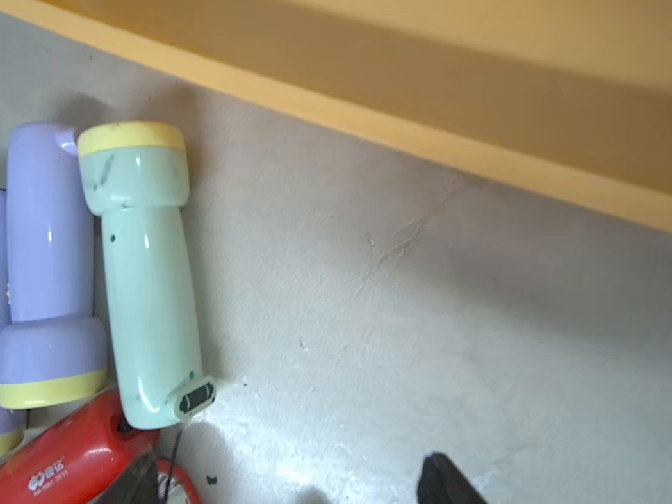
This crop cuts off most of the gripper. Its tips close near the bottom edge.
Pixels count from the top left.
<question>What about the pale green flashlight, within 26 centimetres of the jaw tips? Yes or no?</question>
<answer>Yes</answer>
